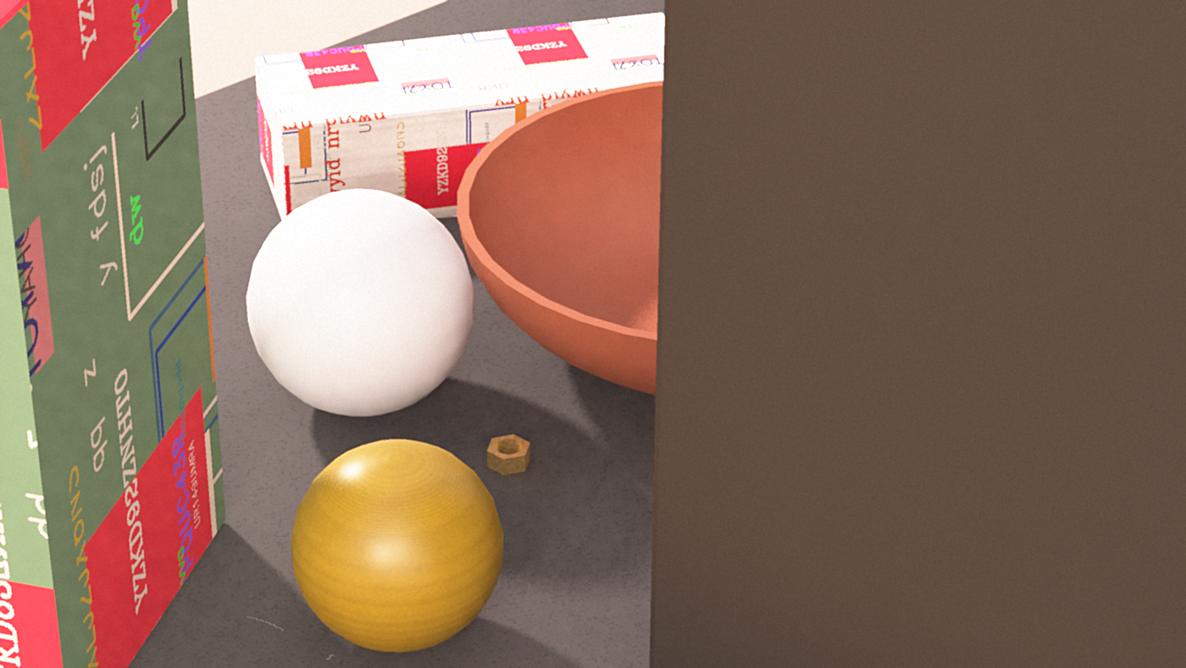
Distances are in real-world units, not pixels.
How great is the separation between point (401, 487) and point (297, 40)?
0.993 m

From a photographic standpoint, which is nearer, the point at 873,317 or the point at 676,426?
the point at 873,317

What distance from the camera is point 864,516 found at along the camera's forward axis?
0.489m

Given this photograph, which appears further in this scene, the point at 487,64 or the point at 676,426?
the point at 487,64

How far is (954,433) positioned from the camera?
46.7 cm

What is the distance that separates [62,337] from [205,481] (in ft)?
0.329

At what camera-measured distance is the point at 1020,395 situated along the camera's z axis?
45.3cm

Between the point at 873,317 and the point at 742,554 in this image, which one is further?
the point at 742,554

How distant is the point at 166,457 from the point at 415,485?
6.1cm

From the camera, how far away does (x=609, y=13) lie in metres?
0.931

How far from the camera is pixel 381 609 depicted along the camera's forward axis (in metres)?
0.623

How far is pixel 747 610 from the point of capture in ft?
1.707

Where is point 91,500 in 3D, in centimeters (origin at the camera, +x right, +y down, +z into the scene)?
(-10.6, 3.5, 60.7)

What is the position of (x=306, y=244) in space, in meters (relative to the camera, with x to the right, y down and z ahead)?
(-0.070, -0.022, 0.701)

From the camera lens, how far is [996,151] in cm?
43.7

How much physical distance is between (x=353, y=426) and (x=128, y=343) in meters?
0.120

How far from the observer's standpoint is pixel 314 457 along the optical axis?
2.344ft

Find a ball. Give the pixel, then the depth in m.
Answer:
(396,545), 0.620 m
